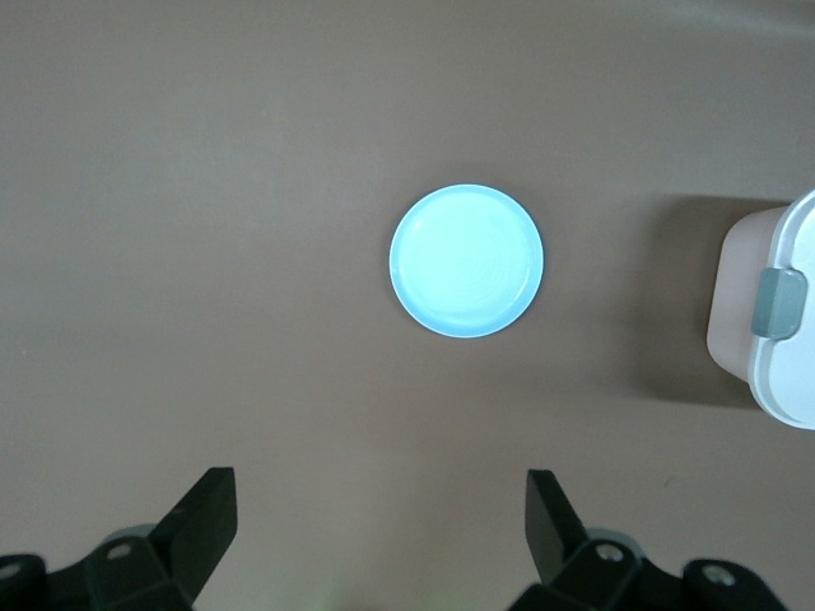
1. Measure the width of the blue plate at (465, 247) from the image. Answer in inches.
7.3 inches.
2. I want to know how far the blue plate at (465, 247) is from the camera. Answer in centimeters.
60.5 centimeters.
